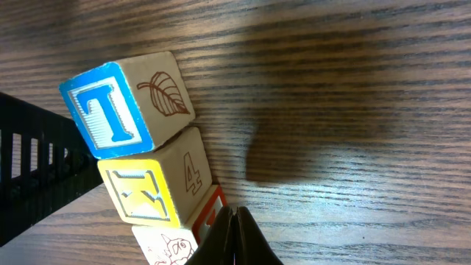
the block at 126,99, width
About 4.1 centimeters across.
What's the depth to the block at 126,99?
Approximately 7.5 centimeters.
